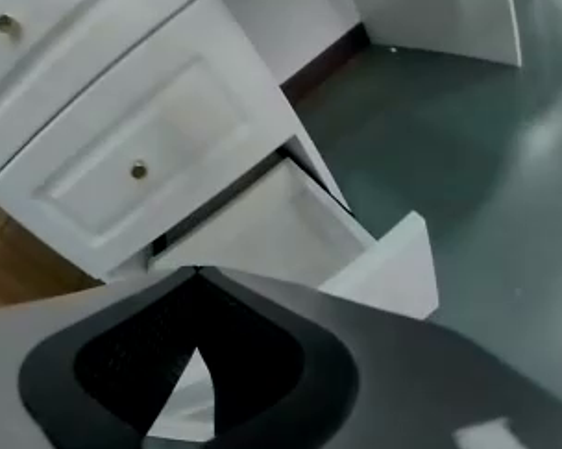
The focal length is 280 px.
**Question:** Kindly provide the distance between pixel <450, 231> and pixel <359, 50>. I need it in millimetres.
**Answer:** 847

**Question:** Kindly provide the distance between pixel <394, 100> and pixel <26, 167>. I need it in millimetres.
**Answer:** 893

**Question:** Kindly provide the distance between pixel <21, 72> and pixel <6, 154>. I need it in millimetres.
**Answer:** 108

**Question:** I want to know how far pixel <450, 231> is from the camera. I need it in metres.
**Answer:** 0.528

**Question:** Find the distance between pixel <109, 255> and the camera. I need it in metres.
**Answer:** 0.374

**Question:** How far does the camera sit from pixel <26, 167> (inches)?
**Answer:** 9.8

